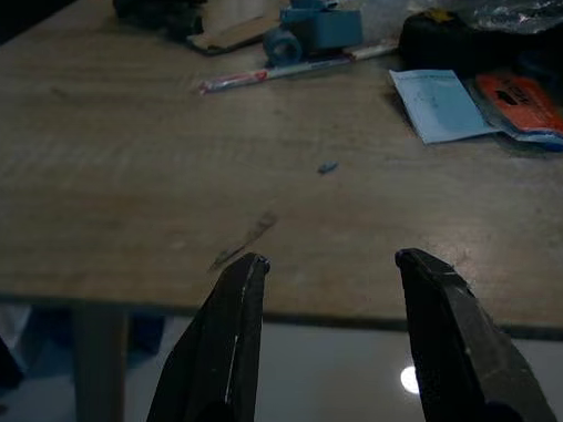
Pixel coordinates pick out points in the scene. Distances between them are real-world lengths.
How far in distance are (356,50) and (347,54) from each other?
0.01m

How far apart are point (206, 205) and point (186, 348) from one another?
0.18m

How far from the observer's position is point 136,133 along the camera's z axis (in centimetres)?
32.9

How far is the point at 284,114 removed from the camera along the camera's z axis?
348 millimetres

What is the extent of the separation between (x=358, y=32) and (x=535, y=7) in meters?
0.14

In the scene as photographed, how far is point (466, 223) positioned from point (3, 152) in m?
0.30

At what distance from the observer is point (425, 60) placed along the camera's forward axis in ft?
1.24

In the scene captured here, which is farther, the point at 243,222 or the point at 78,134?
the point at 78,134

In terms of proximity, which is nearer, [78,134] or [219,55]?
[78,134]

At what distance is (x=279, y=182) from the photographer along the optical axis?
27.6cm

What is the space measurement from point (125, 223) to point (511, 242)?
203 millimetres

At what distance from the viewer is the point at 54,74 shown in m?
0.41

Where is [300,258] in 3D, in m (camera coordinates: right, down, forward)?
(0.010, 0.023, 0.223)

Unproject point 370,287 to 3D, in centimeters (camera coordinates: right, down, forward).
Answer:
(4.1, 3.5, 20.6)

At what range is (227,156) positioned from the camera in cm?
30.0

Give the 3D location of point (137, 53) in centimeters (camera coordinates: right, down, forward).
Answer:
(-14.1, -15.5, 45.3)

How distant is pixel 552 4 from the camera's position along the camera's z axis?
34.8 centimetres

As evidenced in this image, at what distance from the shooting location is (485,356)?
0.07 m

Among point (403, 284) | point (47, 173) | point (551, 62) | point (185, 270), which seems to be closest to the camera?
point (403, 284)

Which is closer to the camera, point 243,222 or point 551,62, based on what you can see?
point 243,222

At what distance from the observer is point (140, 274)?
0.721ft

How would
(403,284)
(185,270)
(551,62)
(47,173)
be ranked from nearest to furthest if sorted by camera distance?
(403,284) < (185,270) < (47,173) < (551,62)

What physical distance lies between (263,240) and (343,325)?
6.5 centimetres
